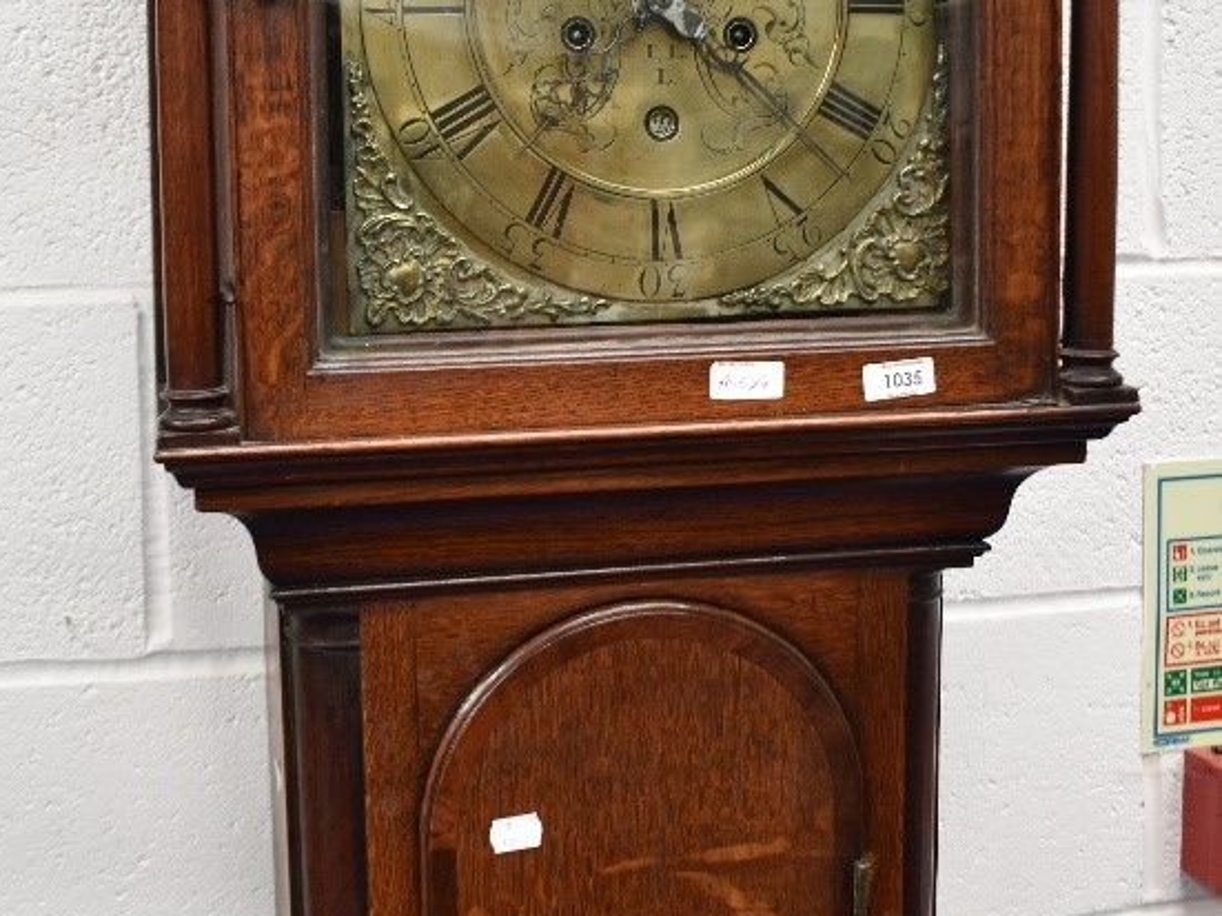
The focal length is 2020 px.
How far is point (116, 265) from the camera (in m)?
1.225
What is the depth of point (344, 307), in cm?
93.2
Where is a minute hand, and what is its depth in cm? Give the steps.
Location: (766, 96)
Opposite edges: (701, 36), (841, 171)
Size in pixels = √((841 - 701)² + (171 - 36)²) = 194 px
Physical size ≈ 9.3 cm
Distance from the camera = focal length · physical size / size in pixels = 2020 · 9.3 / 194 = 96.8 cm
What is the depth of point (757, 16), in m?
0.963
